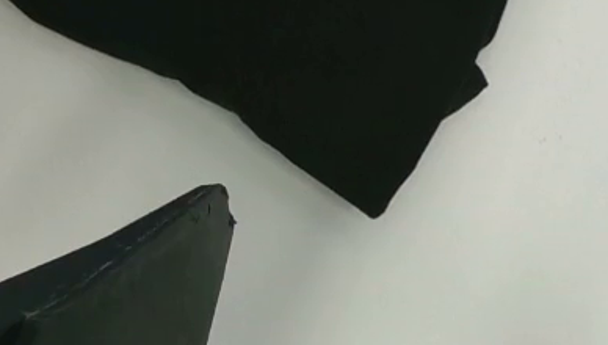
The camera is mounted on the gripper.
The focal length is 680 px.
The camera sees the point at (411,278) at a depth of 399mm.
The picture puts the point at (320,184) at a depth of 401mm.
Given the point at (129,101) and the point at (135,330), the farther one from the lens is the point at (129,101).
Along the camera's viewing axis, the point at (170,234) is 124mm out.
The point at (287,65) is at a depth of 390mm.
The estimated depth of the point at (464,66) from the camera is 421mm.
